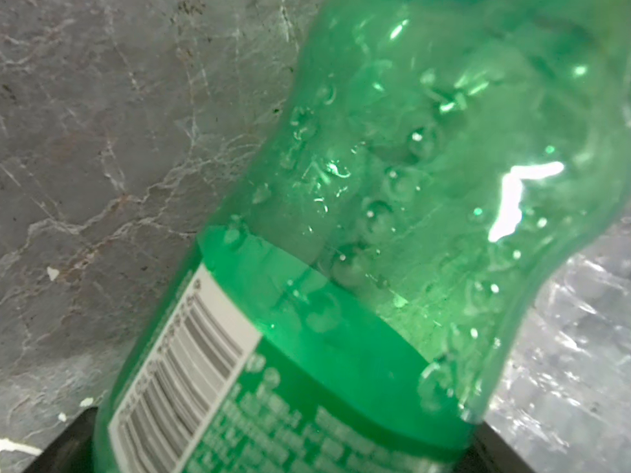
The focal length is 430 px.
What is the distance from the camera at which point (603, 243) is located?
0.139 meters

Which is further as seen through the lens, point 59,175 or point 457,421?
point 59,175

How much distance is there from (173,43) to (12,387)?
92 millimetres

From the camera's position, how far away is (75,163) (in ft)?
0.328

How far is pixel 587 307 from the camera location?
14.4 cm

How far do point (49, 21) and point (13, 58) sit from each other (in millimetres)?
12

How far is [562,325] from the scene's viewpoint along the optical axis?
0.143 m

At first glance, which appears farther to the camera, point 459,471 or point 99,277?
point 99,277

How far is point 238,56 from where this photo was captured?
10.2cm

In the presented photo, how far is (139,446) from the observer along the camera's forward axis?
68 mm

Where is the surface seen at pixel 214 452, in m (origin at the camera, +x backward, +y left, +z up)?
(-0.063, 0.015, -0.028)

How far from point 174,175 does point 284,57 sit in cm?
3.9

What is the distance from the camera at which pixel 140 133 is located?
102 millimetres

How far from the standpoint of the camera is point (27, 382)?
111 millimetres

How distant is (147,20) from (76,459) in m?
0.087

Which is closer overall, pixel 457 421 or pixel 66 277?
pixel 457 421

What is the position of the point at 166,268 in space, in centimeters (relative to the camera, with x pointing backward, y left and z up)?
(-11.2, 3.9, -0.7)

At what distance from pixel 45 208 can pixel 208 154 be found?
42 millimetres

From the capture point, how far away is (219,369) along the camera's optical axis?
63 mm

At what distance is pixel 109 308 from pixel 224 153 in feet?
0.158

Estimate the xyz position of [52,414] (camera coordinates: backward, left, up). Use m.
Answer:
(-0.115, 0.070, -0.044)
